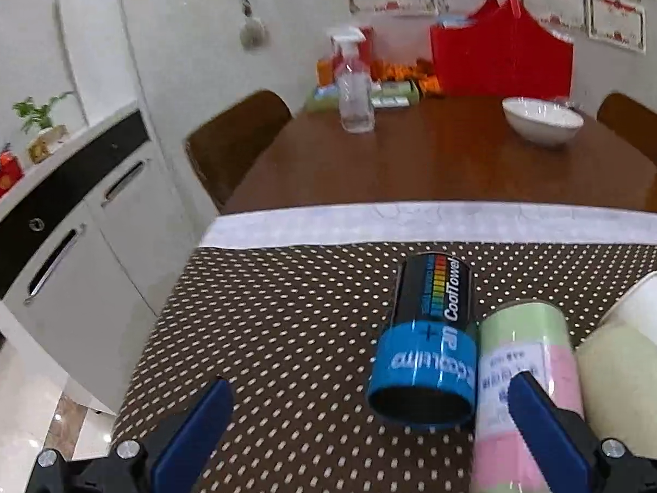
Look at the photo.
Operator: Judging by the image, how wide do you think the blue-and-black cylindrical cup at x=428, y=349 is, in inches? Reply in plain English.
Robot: A grasp on the blue-and-black cylindrical cup at x=428, y=349 requires a jaw opening of about 2 in.
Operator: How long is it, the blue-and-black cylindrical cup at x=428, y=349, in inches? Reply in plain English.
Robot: Along its longest axis, the blue-and-black cylindrical cup at x=428, y=349 measures 5 in.
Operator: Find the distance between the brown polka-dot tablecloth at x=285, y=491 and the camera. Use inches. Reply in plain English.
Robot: The depth of the brown polka-dot tablecloth at x=285, y=491 is 7 in.
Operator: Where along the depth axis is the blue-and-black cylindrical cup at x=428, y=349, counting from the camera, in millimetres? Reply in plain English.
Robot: From the viewpoint of this photo, the blue-and-black cylindrical cup at x=428, y=349 is 182 mm away.
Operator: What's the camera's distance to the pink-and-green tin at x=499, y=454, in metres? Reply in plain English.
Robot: From the viewpoint of this photo, the pink-and-green tin at x=499, y=454 is 0.14 m away.
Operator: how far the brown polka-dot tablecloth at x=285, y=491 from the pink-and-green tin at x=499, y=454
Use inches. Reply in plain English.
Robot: The Euclidean distance from the brown polka-dot tablecloth at x=285, y=491 to the pink-and-green tin at x=499, y=454 measures 5 in.
